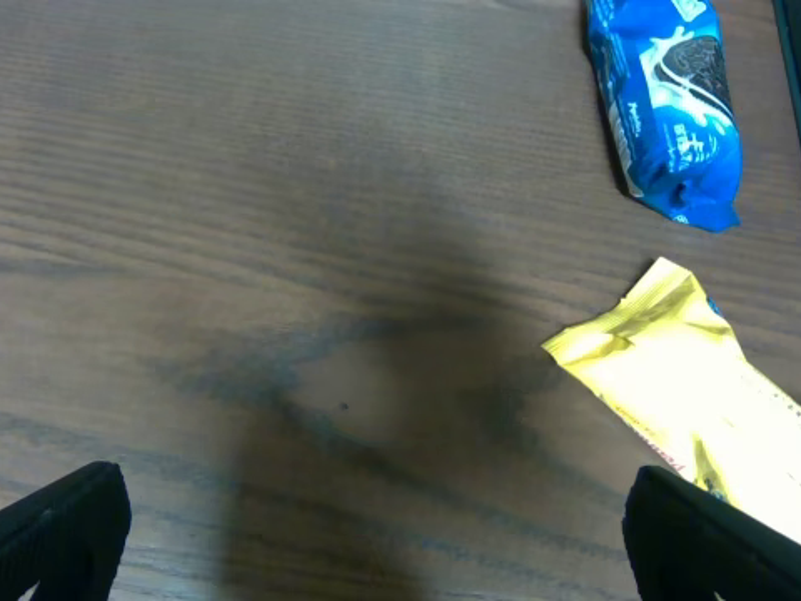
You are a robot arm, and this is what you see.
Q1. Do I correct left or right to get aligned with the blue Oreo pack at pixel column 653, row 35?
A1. Right

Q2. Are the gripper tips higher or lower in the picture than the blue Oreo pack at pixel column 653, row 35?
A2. Lower

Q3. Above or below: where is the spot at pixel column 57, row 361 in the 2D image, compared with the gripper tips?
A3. Above

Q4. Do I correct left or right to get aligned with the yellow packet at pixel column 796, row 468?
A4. Right

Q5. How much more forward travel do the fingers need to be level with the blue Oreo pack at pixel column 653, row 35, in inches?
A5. 7.6 in

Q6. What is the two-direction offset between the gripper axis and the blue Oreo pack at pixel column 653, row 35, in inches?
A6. 4.9 in to the right, then 2.9 in up

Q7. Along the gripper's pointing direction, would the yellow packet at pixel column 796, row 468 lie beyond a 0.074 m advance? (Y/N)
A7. N

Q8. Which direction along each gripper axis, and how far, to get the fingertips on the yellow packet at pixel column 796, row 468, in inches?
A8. 5.2 in to the right, then 1.9 in down, then 2.2 in forward

